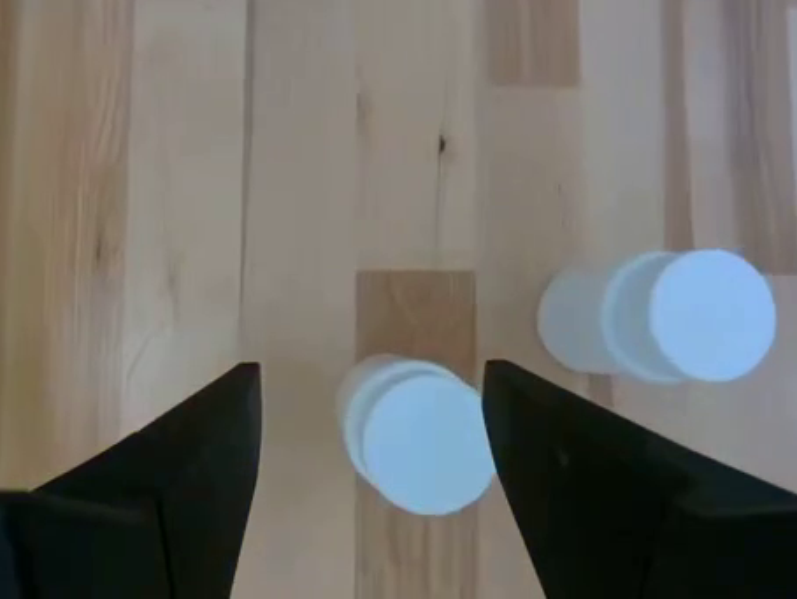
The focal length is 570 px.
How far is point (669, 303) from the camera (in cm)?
14.8
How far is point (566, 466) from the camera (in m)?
0.075
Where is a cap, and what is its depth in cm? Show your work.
Pixel: (711, 294)
Opposite edges: (713, 250), (713, 380)
Apparent span = 380 − 250 = 130 px
True span ≈ 3.4 cm
Depth = focal length × true span ÷ apparent span = 570 × 3.4 ÷ 130 = 14.9 cm
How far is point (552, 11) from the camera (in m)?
0.227
